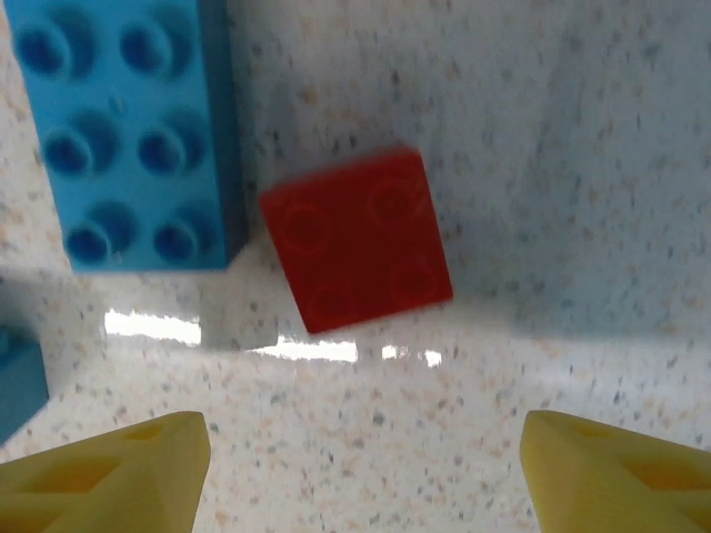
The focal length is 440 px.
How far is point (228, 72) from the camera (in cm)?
8.8
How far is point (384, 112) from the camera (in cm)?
9.5
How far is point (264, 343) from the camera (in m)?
0.11
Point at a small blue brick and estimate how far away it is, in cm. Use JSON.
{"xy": [23, 383], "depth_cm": 10.8}
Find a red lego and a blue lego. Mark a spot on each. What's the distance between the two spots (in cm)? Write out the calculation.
Red lego: at (353, 230), depth ≈ 8.2 cm
Blue lego: at (129, 77), depth ≈ 7.3 cm
Offset across the image ≈ 4.6 cm
Depth offset = 8.2 - 7.3 = 0.9 cm
Distance = sqrt(offset across the image^2 + depth offset^2) = sqrt(4.6^2 + 0.9^2) = 4.7 cm
